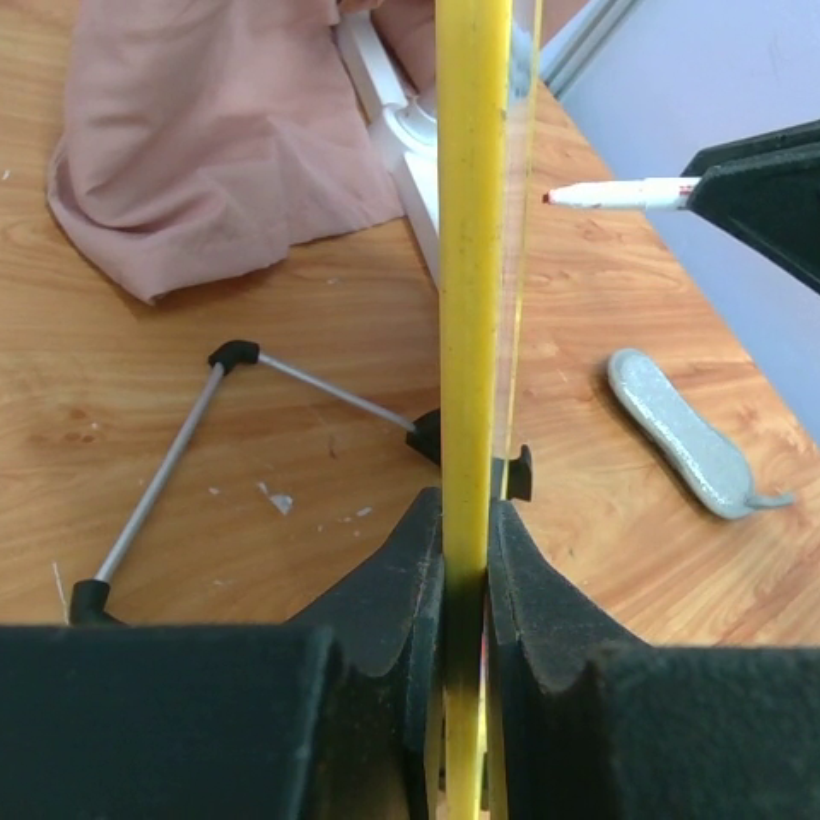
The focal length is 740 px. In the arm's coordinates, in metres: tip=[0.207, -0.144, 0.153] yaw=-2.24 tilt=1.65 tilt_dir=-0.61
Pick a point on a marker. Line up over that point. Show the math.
Marker: pixel (663, 192)
Spot straight below the gripper: (201, 747)
Error right in the image ~ 0.041 m
Error up in the image ~ 0.113 m
Image right, in the arm's axes = (cos(yaw), sin(yaw)) = (cos(-2.24), sin(-2.24)) = (-0.620, -0.784)
Image up, in the arm's axes = (-sin(yaw), cos(yaw)) = (0.784, -0.620)
Move = error right * image right + error up * image up = 0.041 * (-0.620, -0.784) + 0.113 * (0.784, -0.620) = (0.063, -0.102) m
Target = tip + move = (0.207, -0.144) + (0.063, -0.102) = (0.270, -0.246) m
Length of the move = sqrt(0.063**2 + (-0.102)**2) = 0.120 m
Lined up before the move (within 0.02 m)? 0.120 >= 0.02, so no
